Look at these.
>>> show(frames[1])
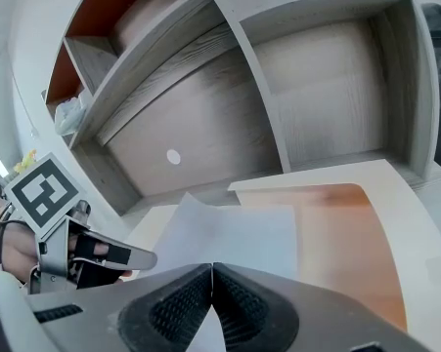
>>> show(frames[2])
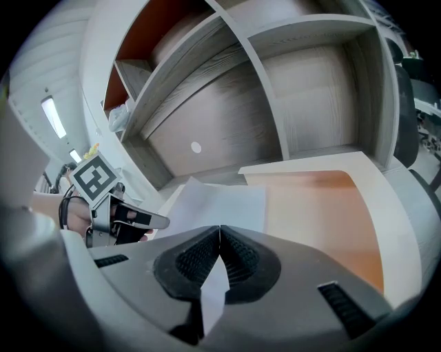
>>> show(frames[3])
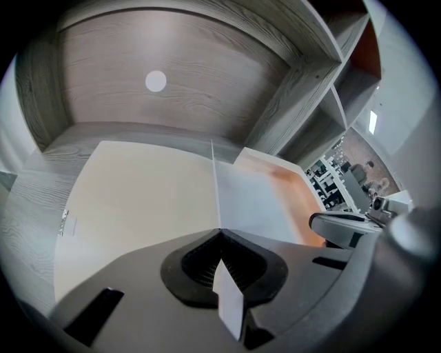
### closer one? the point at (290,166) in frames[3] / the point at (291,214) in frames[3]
The point at (290,166) in frames[3] and the point at (291,214) in frames[3] differ in depth, and the closer of them is the point at (291,214) in frames[3].

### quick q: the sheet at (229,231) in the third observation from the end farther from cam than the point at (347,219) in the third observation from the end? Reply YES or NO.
YES

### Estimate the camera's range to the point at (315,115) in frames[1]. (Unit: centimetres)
The distance between the camera and the point at (315,115) in frames[1] comes out to 26.8 cm.

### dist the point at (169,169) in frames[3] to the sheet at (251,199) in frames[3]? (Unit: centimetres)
Straight-line distance, the point at (169,169) in frames[3] to the sheet at (251,199) in frames[3]: 17.1 cm.

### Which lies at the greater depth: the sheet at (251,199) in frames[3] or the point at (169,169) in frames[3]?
Measured from the camera, the farther of the sheet at (251,199) in frames[3] and the point at (169,169) in frames[3] is the sheet at (251,199) in frames[3].

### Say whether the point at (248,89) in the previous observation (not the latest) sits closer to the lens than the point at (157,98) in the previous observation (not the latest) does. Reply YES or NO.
YES

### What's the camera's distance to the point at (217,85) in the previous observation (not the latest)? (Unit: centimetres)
The z-distance from the camera to the point at (217,85) in the previous observation (not the latest) is 23.7 cm.

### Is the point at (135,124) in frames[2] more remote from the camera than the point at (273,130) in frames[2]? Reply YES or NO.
YES

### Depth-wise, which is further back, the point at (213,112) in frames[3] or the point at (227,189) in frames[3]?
In terms of distance to the camera, between the point at (213,112) in frames[3] and the point at (227,189) in frames[3] the larger belongs to the point at (213,112) in frames[3].

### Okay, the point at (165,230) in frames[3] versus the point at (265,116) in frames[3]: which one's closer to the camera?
Between the point at (165,230) in frames[3] and the point at (265,116) in frames[3], the one closer to the camera is the point at (165,230) in frames[3].

